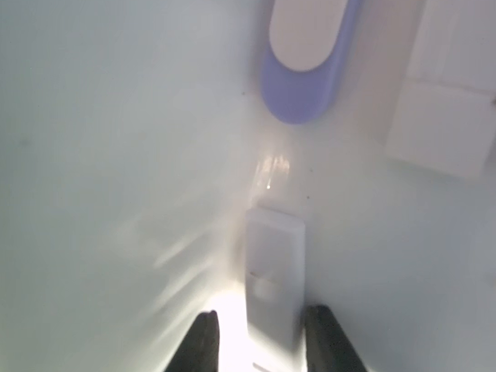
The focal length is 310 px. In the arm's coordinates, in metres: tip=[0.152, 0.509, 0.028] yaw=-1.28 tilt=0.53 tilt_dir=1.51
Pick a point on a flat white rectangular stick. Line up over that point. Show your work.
Flat white rectangular stick: at (458, 40)
Spot straight below the gripper: (257, 334)
Offset right in the image ≈ 0.040 m
Offset up in the image ≈ 0.079 m
Image right, in the arm's axes = (cos(yaw), sin(yaw)) = (cos(-1.28), sin(-1.28)) = (0.287, -0.958)
Image up, in the arm's axes = (-sin(yaw), cos(yaw)) = (0.958, 0.287)
Move = offset right · image right + offset up · image up = 0.040 · (0.287, -0.958) + 0.079 · (0.958, 0.287) = (0.087, -0.016) m
Target = tip + move = (0.152, 0.509) + (0.087, -0.016) = (0.239, 0.493) m
Length of the move = √(0.087² + (-0.016)²) = 0.088 m
Lined up before the move (within 0.02 m)? 0.088 ≥ 0.02, so no
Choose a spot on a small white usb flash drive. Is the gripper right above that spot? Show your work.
Small white usb flash drive: at (274, 279)
Spot straight below the gripper: (257, 334)
Offset right in the image ≈ 0.005 m
Offset up in the image ≈ 0.019 m
Image right, in the arm's axes = (cos(yaw), sin(yaw)) = (cos(-1.28), sin(-1.28)) = (0.287, -0.958)
Image up, in the arm's axes = (-sin(yaw), cos(yaw)) = (0.958, 0.287)
Move = offset right · image right + offset up · image up = 0.005 · (0.287, -0.958) + 0.019 · (0.958, 0.287) = (0.020, 0.001) m
Target = tip + move = (0.152, 0.509) + (0.020, 0.001) = (0.172, 0.510) m
Length of the move = √(0.020² + 0.001²) = 0.02002 m
Lined up (within 0.02 m)? 0.02002 ≥ 0.02, so no
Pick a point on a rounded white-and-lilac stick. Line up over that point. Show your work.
Rounded white-and-lilac stick: at (315, 18)
Spot straight below the gripper: (257, 334)
Offset right in the image ≈ 0.012 m
Offset up in the image ≈ 0.084 m
Image right, in the arm's axes = (cos(yaw), sin(yaw)) = (cos(-1.28), sin(-1.28)) = (0.287, -0.958)
Image up, in the arm's axes = (-sin(yaw), cos(yaw)) = (0.958, 0.287)
Move = offset right · image right + offset up · image up = 0.012 · (0.287, -0.958) + 0.084 · (0.958, 0.287) = (0.084, 0.013) m
Target = tip + move = (0.152, 0.509) + (0.084, 0.013) = (0.236, 0.522) m
Length of the move = √(0.084² + 0.013²) = 0.085 m
Lined up before the move (within 0.02 m)? 0.085 ≥ 0.02, so no
